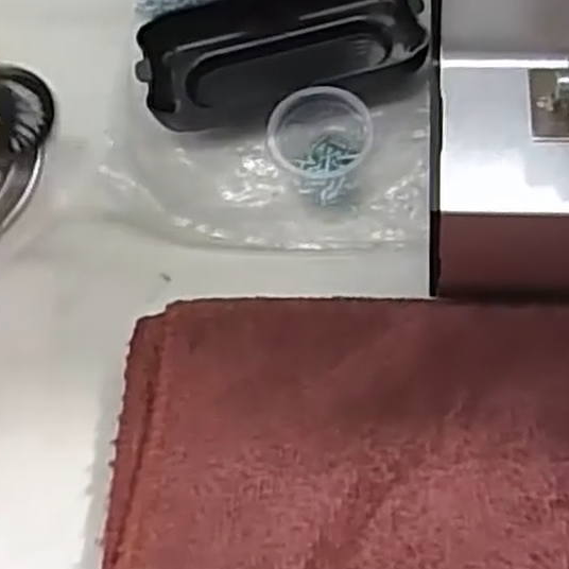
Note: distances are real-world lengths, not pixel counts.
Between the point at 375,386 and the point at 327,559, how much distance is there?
2.17 inches

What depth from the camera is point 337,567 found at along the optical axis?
0.282 meters

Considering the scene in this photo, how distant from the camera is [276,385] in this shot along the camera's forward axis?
11.84 inches

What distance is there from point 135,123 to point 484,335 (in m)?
0.158

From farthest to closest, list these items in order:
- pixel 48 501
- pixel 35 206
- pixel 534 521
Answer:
pixel 35 206 > pixel 48 501 > pixel 534 521

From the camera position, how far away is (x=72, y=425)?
0.317 metres

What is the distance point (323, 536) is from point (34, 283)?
14.4 centimetres

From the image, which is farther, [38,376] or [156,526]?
[38,376]

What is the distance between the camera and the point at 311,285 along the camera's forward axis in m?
0.313

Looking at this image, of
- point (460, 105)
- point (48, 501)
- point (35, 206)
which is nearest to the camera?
point (460, 105)

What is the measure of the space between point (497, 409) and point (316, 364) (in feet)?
0.208

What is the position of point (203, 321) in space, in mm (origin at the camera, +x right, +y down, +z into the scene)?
(-27, 12, 309)

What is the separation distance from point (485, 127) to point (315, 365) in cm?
10.5

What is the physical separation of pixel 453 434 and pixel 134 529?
0.349 ft

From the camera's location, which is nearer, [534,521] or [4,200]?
[534,521]

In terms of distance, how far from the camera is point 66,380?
32.3 cm

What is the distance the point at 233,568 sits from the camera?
28.7 cm

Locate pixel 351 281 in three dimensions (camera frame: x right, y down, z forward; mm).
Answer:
(25, -1, 312)

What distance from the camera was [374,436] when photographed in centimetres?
29.3

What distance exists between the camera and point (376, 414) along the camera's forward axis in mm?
294

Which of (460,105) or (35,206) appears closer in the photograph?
(460,105)

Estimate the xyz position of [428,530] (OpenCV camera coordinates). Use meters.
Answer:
(0.047, 0.077, 0.280)

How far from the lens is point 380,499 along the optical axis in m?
0.287
